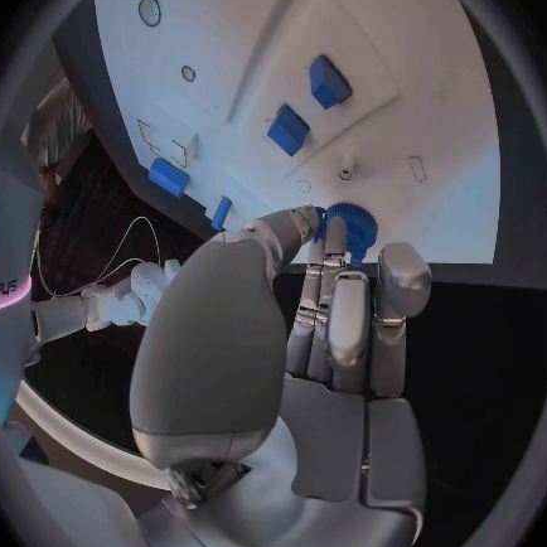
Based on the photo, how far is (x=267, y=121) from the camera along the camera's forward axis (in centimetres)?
10.7

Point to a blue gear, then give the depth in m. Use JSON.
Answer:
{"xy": [351, 224], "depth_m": 0.163}

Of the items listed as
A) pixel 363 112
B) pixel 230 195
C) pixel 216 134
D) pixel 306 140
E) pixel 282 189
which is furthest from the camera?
pixel 230 195

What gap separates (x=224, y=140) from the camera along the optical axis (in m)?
0.151

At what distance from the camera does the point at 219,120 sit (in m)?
0.119

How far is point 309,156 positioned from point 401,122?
0.072 m

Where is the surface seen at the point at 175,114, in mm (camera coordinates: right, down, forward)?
(-102, -135, 132)

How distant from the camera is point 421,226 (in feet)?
0.407

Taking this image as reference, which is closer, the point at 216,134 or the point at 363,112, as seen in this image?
the point at 363,112

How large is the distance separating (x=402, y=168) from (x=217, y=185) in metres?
0.226

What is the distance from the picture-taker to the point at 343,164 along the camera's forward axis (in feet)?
0.355

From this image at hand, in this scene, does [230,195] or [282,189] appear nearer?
[282,189]

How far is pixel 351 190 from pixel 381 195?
2.8cm

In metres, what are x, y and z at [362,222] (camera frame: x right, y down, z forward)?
(0.088, -0.041, 0.153)

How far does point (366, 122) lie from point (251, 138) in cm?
9.4

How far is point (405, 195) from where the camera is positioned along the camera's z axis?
111 millimetres

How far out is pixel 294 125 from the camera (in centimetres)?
9.4

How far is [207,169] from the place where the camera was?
0.206m
